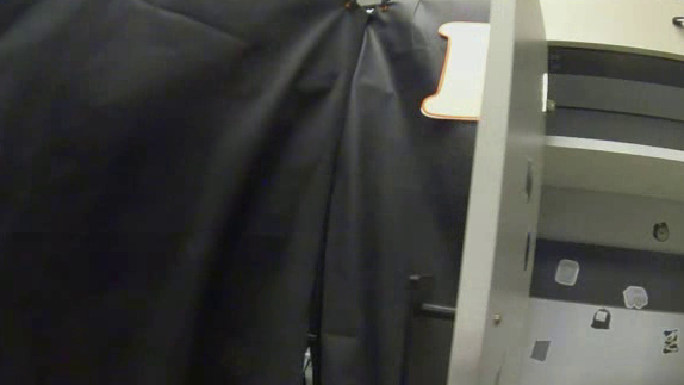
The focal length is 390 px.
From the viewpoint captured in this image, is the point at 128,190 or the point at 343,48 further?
the point at 343,48

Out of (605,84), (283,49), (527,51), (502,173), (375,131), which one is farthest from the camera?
(375,131)

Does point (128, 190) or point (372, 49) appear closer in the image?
point (128, 190)

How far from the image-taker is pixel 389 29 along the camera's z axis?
2.931 feet

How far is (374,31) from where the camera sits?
2.995ft

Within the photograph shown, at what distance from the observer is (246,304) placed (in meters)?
0.646

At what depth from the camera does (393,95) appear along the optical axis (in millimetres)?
836

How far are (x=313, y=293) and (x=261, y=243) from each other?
0.171m

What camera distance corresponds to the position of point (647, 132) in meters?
0.523

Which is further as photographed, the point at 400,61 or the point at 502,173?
the point at 400,61

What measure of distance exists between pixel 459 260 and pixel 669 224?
0.402m

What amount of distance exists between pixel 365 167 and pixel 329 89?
207mm

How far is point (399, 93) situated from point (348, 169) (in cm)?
23.2

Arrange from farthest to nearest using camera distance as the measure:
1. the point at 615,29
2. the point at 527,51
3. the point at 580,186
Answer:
the point at 580,186 > the point at 615,29 > the point at 527,51

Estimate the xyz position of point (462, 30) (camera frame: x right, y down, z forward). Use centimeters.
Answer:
(24.0, -43.4, 77.5)

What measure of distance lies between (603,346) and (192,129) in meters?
0.777

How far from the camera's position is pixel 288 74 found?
696 millimetres

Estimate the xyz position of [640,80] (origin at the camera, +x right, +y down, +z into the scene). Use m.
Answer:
(0.412, -0.221, 0.418)

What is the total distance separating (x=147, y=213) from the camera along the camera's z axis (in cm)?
49.6

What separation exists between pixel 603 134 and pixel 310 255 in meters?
0.612

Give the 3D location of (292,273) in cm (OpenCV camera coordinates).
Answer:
(-9.7, 16.7, 70.1)

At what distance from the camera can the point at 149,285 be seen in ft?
1.623

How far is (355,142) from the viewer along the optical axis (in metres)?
0.798
